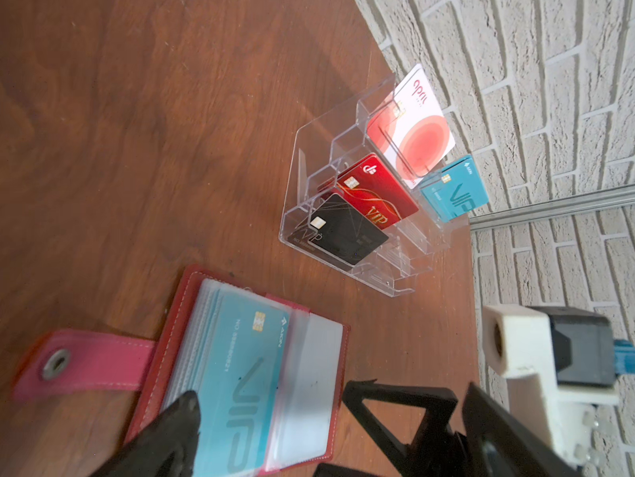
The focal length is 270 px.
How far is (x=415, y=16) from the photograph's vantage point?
1.329ft

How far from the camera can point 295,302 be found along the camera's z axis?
8.05 inches

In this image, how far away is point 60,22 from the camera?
13.6cm

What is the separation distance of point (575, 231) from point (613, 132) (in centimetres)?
25.2

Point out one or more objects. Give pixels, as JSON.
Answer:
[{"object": "clear acrylic tiered stand", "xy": [301, 198]}]

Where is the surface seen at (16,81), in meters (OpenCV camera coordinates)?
(-0.125, -0.061, 0.121)

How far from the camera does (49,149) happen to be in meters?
0.125

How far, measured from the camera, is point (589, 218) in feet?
2.141

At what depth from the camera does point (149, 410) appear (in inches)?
4.98

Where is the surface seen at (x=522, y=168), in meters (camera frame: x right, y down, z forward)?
(0.498, -0.158, 0.623)

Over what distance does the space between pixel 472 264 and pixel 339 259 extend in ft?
2.176

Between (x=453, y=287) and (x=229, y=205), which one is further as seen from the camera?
(x=453, y=287)

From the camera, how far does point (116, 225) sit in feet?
0.450

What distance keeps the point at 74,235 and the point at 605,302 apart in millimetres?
908

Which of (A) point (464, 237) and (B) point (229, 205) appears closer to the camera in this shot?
(B) point (229, 205)

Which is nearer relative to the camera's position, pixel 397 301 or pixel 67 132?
pixel 67 132

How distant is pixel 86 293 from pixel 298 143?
17.9 cm

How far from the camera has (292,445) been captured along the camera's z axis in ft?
0.591
